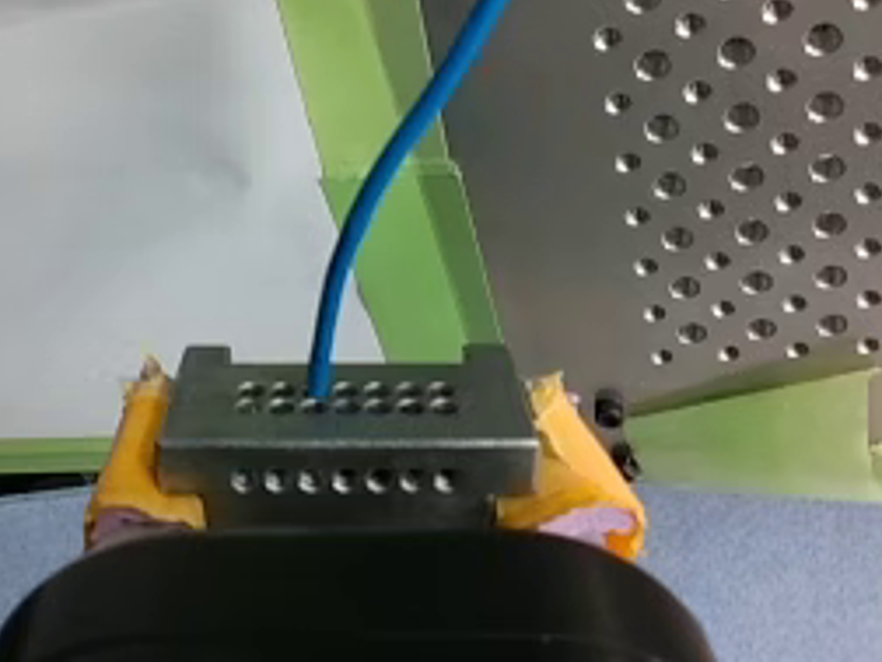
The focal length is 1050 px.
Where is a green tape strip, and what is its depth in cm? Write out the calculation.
Position in the image: (771, 443)
Endpoints: (649, 478), (866, 436)
Span in the image = √((866 − 649)² + (478 − 436)²) = 221 px
Actual span ≈ 7.3 cm
Distance = focal length × actual span / span in the image = 1050 × 7.3 / 221 = 34.7 cm
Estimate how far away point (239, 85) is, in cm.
31.2
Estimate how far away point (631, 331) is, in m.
0.345
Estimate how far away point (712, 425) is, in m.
0.362
